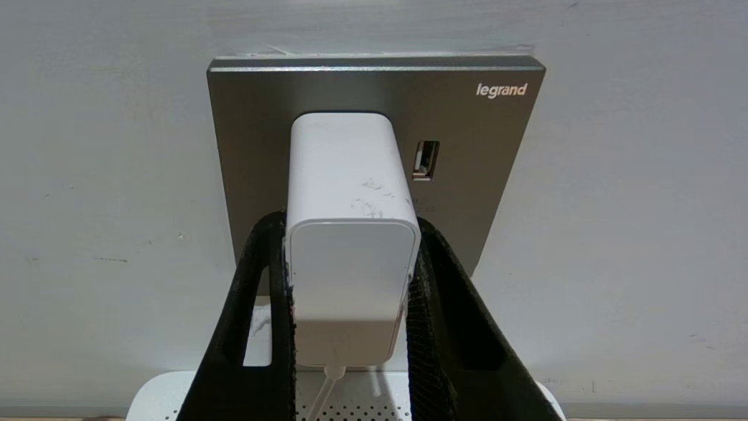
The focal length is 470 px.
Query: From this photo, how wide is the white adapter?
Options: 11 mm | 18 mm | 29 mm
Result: 29 mm
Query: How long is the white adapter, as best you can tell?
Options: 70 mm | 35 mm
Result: 70 mm
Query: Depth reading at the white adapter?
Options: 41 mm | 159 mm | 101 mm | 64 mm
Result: 101 mm
